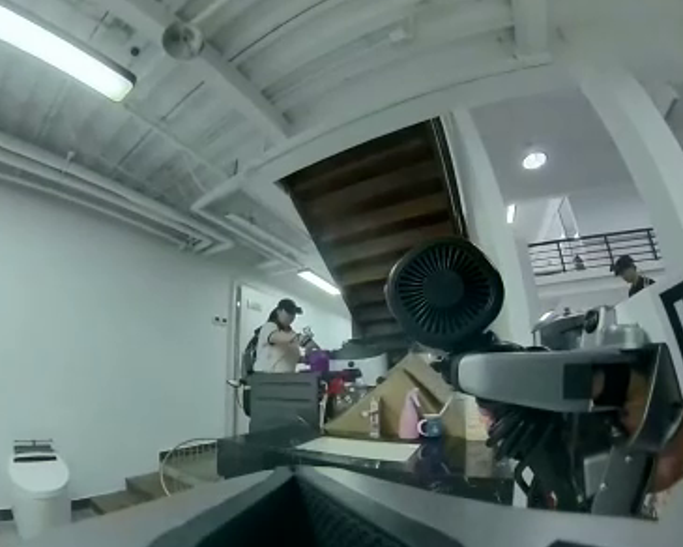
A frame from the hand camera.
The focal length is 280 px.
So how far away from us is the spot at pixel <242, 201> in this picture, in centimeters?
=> 269.2 centimeters
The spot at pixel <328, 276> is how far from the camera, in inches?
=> 168.7 inches
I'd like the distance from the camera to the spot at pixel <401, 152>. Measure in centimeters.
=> 212.4 centimeters
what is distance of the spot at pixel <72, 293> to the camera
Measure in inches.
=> 66.4 inches
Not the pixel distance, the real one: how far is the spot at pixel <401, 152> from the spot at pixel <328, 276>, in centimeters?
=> 245.0 centimeters
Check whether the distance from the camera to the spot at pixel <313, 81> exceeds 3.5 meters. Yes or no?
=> No
